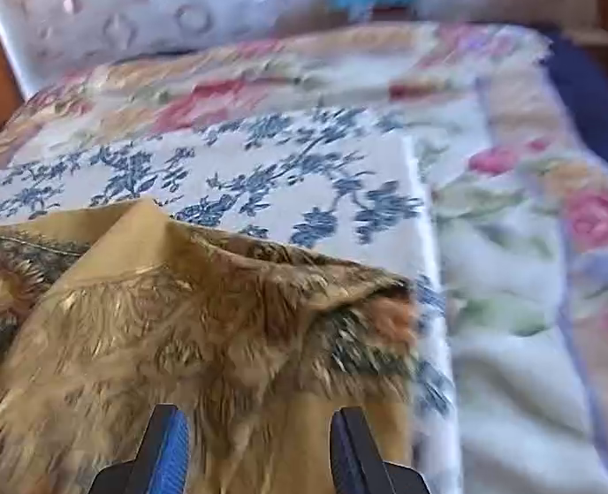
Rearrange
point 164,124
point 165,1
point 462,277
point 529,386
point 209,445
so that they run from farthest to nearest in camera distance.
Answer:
point 165,1
point 164,124
point 462,277
point 529,386
point 209,445

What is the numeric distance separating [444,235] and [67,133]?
80.4 cm

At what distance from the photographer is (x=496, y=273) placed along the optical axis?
0.595 meters

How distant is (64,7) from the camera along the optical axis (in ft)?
6.390

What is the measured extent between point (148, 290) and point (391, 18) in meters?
1.729

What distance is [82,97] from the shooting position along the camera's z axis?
122.3 centimetres

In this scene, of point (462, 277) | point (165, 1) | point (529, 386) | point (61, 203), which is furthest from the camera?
point (165, 1)

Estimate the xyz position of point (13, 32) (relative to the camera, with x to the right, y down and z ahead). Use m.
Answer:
(-1.228, -0.961, 2.022)

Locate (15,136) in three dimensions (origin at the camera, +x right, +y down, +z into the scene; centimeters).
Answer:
(-63.6, -25.8, 109.3)

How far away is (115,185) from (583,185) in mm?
638

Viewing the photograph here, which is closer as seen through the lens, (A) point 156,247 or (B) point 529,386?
(A) point 156,247

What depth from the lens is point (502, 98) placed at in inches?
36.85

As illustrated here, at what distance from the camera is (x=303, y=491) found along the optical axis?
0.153m

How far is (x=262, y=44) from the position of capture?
1.309 metres

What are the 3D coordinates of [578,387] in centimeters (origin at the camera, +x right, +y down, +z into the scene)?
(26.0, 12.6, 46.0)

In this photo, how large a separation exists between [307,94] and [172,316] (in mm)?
871

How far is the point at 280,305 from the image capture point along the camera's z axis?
211 millimetres

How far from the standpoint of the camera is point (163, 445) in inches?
3.74

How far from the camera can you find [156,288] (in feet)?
0.776

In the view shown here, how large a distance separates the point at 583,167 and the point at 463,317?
37.2cm

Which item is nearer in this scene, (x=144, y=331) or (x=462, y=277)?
(x=144, y=331)

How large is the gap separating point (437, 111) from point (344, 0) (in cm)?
107.3

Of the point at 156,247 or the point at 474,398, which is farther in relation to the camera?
the point at 474,398
